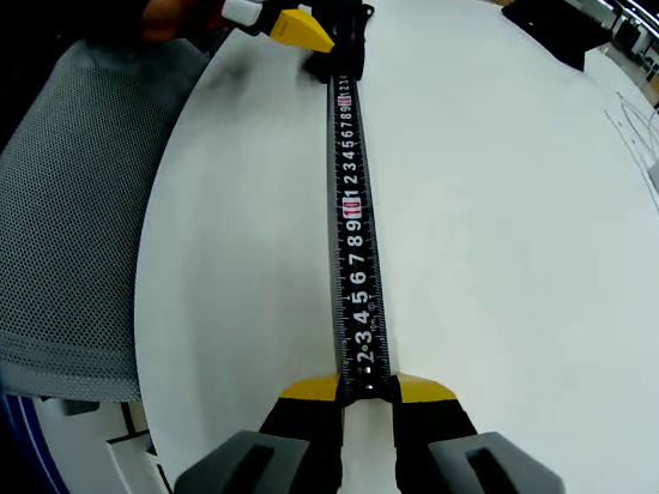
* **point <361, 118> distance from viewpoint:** 16 centimeters
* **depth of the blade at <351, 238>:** 13 centimeters
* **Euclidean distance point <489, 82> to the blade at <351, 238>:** 23 centimeters
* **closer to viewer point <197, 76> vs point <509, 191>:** Point <509, 191>
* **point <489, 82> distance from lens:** 19 centimeters
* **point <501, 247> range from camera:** 13 centimeters
